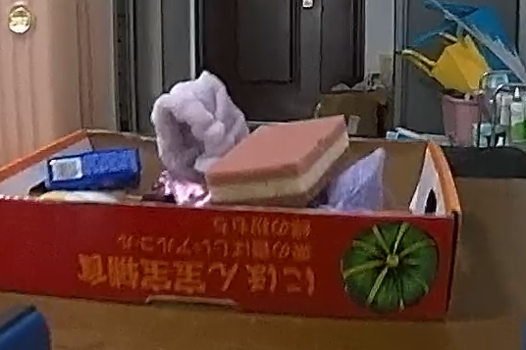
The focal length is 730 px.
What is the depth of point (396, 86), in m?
3.291
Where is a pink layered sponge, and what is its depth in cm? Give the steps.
Location: (279, 166)
Edge pixels: (205, 175), (340, 158)
Span in pixels = √((340 - 205)² + (175 - 158)²) = 136 px
Real span ≈ 9.2 cm
Depth = focal length × real span / span in pixels = 730 × 9.2 / 136 = 49.4 cm
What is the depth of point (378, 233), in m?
0.422
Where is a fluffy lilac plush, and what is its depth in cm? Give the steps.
Location: (197, 121)
Edge pixels: (159, 155), (230, 100)
Span in pixels = √((230 - 159)² + (155 - 100)²) = 90 px
Real span ≈ 7.0 cm
Depth = focal length × real span / span in pixels = 730 × 7.0 / 90 = 56.8 cm
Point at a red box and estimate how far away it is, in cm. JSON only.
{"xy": [323, 263], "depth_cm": 43.1}
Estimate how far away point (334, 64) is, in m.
4.948
